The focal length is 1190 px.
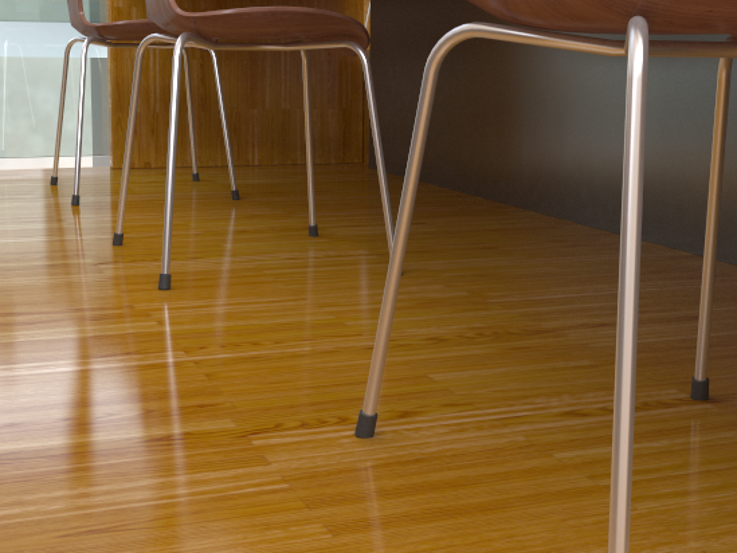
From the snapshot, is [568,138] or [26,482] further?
[568,138]

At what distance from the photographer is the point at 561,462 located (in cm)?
101

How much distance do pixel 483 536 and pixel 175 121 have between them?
3.31 ft

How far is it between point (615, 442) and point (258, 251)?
1388 mm

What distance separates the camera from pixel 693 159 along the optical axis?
2046 millimetres

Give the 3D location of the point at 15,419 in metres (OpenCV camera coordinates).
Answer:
(-0.33, 0.13, 1.11)

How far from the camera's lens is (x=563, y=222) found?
2436 millimetres

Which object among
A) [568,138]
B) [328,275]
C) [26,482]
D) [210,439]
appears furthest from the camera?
[568,138]

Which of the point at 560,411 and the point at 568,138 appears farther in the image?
the point at 568,138

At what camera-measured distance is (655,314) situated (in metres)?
1.58

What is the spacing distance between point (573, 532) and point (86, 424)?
0.47 m

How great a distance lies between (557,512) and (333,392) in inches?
14.1

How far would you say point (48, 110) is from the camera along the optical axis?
10.9 feet

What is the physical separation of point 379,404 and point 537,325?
0.41 m

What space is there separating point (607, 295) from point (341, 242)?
23.6 inches

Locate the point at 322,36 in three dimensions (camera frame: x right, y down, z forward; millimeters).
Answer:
(-72, -377, 1861)

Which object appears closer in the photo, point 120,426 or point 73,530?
point 73,530

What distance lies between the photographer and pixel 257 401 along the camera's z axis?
1.18 metres

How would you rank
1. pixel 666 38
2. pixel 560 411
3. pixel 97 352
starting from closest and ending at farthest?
1. pixel 560 411
2. pixel 97 352
3. pixel 666 38

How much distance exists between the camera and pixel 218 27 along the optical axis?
1.73m

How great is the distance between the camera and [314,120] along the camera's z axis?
3567 mm

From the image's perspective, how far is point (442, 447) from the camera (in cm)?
105

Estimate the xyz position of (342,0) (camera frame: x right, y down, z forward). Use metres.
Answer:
(-0.08, -0.82, 3.53)
